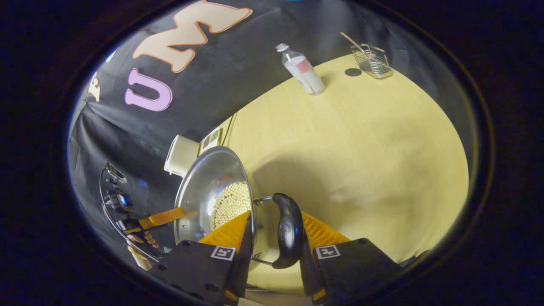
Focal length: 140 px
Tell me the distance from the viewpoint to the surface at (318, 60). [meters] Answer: 0.374 m or so.
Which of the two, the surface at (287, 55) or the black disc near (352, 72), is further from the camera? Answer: I think the black disc near (352, 72).
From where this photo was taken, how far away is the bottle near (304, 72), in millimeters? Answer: 264 mm.
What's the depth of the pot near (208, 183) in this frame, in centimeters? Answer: About 26.9 cm.
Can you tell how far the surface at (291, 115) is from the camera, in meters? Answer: I'd estimate 0.364 m.
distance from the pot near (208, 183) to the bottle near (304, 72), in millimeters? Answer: Straight line: 368 mm.
